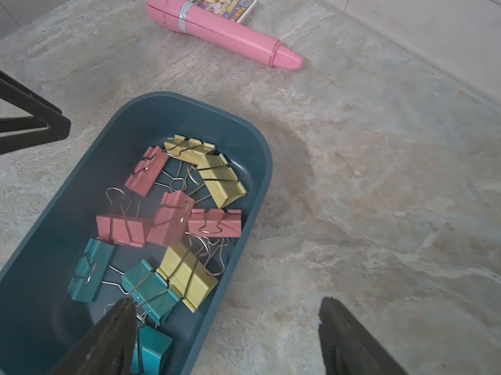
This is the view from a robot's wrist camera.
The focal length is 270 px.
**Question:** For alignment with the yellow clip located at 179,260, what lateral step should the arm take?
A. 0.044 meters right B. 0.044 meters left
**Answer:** B. 0.044 meters left

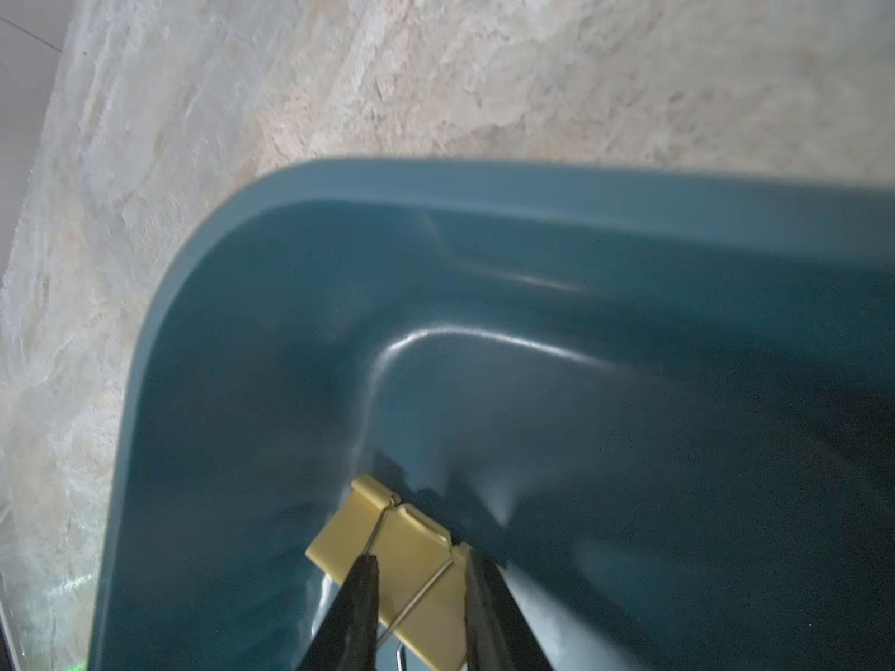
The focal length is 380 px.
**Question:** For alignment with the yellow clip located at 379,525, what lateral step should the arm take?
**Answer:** 0.012 meters left

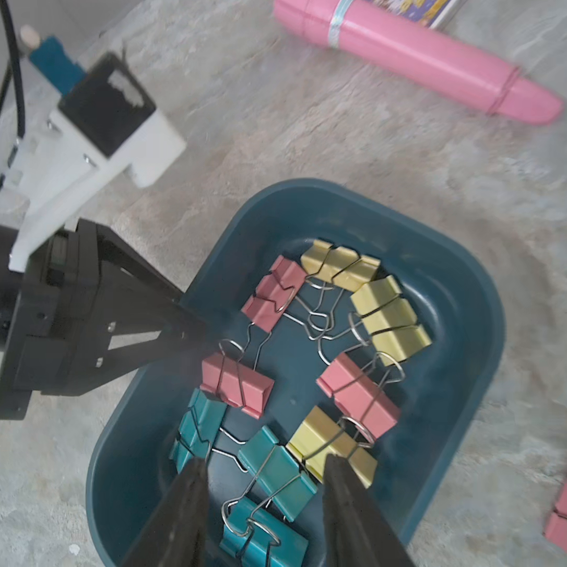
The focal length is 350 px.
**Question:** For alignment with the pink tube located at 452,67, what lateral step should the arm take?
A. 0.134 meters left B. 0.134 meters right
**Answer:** B. 0.134 meters right

